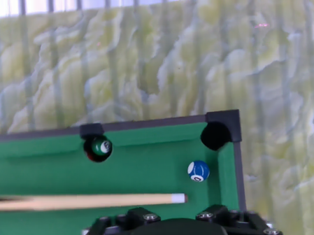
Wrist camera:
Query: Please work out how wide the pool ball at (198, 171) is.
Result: 2.6 cm
